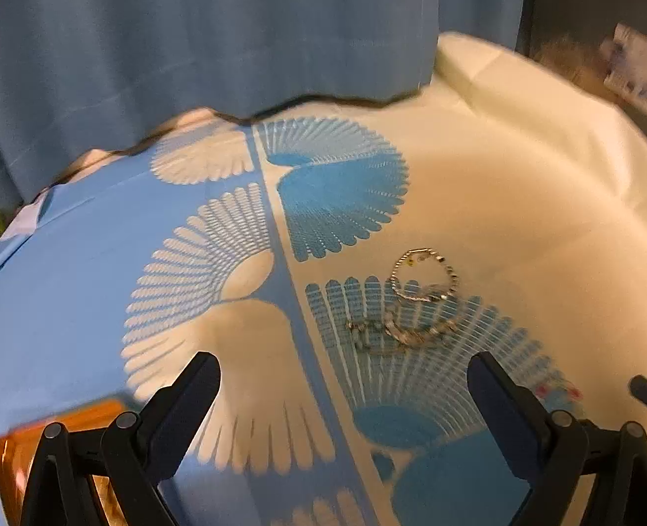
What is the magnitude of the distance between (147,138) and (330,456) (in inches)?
20.42

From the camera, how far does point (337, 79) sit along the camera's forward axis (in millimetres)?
379

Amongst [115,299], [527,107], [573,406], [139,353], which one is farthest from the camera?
[527,107]

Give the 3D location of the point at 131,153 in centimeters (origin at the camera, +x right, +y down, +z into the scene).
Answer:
(-32.7, -18.4, 41.7)

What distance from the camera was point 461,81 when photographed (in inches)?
15.21

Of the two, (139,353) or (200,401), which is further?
(139,353)

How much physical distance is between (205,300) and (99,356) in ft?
0.390

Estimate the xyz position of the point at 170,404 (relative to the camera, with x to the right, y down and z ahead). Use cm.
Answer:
(-4.6, 4.2, 7.6)

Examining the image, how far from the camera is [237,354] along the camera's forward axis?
8.08 inches

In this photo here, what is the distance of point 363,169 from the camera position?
1.057 feet

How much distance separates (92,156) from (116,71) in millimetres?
192

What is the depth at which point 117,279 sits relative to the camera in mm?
257

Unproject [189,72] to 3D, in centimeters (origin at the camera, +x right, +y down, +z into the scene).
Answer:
(-20.9, -28.9, 36.6)

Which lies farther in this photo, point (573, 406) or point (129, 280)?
point (129, 280)

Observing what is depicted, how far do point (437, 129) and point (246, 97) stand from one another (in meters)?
0.267

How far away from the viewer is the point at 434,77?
43.3 cm

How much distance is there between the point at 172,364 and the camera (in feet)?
0.661

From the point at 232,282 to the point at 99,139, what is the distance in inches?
15.49

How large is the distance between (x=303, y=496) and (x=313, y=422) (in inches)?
1.96

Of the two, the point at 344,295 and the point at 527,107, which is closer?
the point at 344,295

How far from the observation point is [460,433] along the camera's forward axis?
157mm

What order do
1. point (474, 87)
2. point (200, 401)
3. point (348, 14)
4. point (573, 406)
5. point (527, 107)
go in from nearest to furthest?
point (200, 401)
point (573, 406)
point (348, 14)
point (527, 107)
point (474, 87)

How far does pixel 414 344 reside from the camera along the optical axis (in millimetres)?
199
